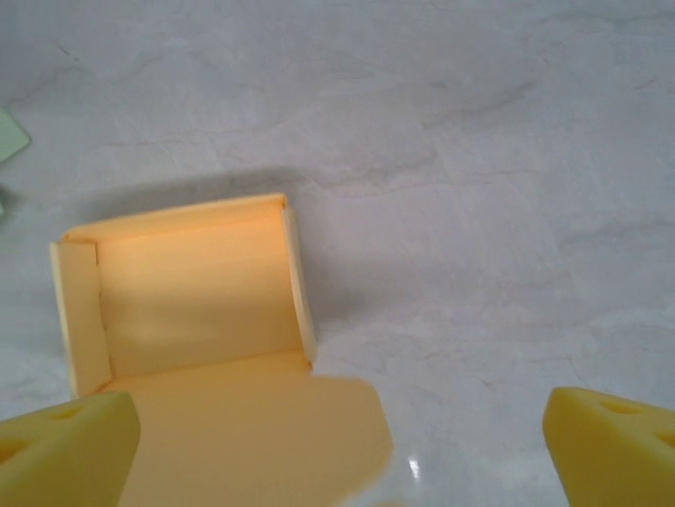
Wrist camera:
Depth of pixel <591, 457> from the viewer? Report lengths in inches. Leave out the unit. 3.0
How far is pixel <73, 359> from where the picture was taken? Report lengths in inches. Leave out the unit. 9.9
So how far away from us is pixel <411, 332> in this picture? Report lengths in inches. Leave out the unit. 12.1
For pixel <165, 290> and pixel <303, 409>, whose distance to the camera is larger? pixel <165, 290>
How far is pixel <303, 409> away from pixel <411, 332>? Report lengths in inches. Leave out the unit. 4.5
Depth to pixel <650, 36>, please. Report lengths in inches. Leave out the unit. 12.8
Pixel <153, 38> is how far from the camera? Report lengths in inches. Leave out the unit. 11.8
